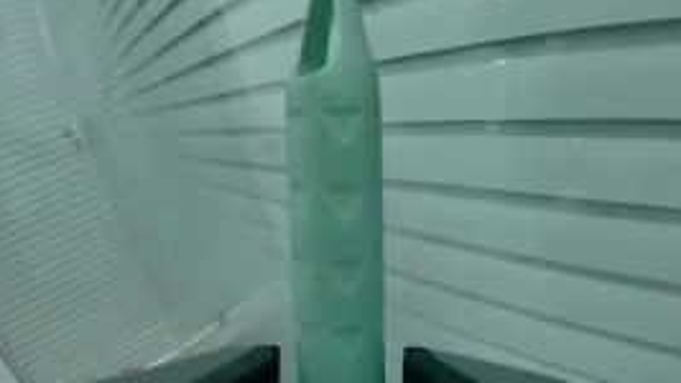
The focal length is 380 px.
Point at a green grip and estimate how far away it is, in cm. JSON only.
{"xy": [332, 95], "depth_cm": 8.5}
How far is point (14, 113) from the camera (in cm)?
69.1
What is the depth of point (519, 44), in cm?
9.1
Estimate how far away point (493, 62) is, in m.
0.10
